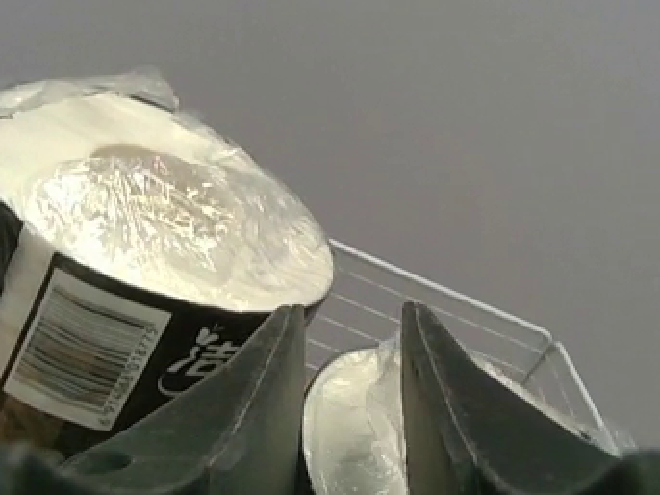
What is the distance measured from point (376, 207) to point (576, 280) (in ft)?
0.376

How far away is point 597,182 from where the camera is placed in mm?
362

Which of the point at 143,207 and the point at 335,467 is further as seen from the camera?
the point at 143,207

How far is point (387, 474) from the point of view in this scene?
13.3cm

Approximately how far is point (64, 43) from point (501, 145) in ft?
0.662

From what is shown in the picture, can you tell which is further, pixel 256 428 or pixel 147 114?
pixel 147 114

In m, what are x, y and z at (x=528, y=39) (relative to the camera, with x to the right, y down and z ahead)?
(0.088, -0.092, 0.328)

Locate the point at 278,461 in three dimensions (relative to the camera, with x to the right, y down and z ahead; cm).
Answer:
(-0.7, 3.0, 10.6)

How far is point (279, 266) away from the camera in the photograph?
0.606 feet

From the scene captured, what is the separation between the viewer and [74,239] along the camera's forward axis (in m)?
0.156

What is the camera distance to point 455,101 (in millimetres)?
342

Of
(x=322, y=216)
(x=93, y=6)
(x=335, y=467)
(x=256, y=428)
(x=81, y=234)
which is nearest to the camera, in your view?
(x=256, y=428)

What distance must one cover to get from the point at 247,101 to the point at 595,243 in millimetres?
188

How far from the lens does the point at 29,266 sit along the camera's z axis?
0.516 feet

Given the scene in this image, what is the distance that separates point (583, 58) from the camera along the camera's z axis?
1.091 feet

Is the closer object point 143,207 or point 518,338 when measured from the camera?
point 143,207

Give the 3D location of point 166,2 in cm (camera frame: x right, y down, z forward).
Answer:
(-7.0, -10.4, 32.2)

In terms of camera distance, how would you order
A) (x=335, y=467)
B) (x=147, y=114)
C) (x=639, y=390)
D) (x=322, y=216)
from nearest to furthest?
1. (x=335, y=467)
2. (x=147, y=114)
3. (x=322, y=216)
4. (x=639, y=390)

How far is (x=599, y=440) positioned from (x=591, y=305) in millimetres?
128

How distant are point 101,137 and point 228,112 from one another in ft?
0.546

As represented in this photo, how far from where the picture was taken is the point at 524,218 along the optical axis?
372 mm

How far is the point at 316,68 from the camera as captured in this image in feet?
1.100

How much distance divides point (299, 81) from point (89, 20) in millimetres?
94
